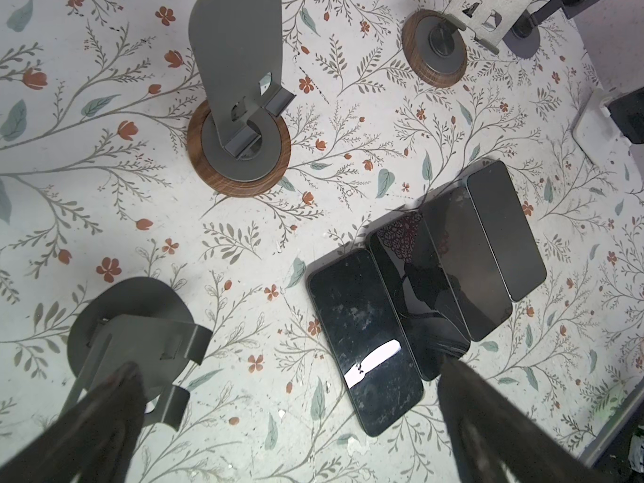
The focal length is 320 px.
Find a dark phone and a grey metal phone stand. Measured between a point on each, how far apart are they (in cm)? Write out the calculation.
Dark phone: pixel (363, 330), depth ≈ 29.1 cm
Grey metal phone stand: pixel (137, 326), depth ≈ 16.6 cm
Offset in the image plane ≈ 15.3 cm
Depth offset = 29.1 − 16.6 = 12.5 cm
Total distance = √(offset in the image plane² + depth offset²) = √(15.3² + 12.5²) = 19.8 cm
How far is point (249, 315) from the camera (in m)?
0.269
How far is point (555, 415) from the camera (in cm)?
35.8
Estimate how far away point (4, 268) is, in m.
0.222
